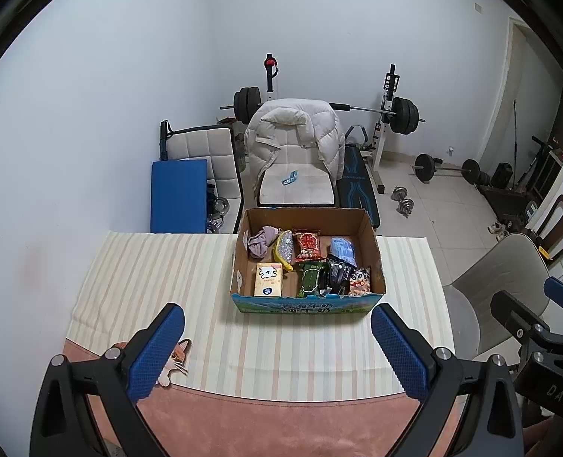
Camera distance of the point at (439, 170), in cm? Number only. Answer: 205.8
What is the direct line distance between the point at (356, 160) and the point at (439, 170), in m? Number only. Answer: 1.179
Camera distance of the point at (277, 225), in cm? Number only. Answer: 63.1
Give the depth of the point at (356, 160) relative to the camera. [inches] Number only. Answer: 69.9
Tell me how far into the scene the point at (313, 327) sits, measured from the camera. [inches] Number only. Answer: 19.4
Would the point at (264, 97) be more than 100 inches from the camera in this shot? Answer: no
